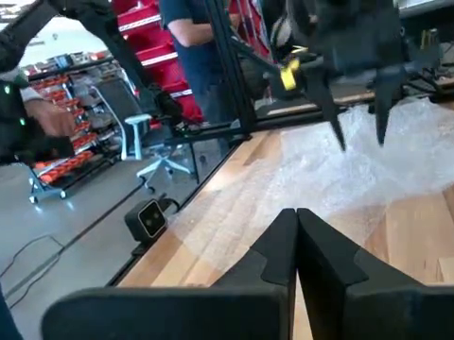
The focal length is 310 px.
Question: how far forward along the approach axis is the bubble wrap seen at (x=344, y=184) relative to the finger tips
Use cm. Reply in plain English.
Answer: Approx. 31.9 centimetres.

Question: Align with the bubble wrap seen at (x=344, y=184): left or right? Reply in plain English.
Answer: For the bubble wrap seen at (x=344, y=184), it's right.

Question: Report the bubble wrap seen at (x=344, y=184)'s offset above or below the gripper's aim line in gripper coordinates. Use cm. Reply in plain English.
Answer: Move the gripper 12.0 centimetres down.

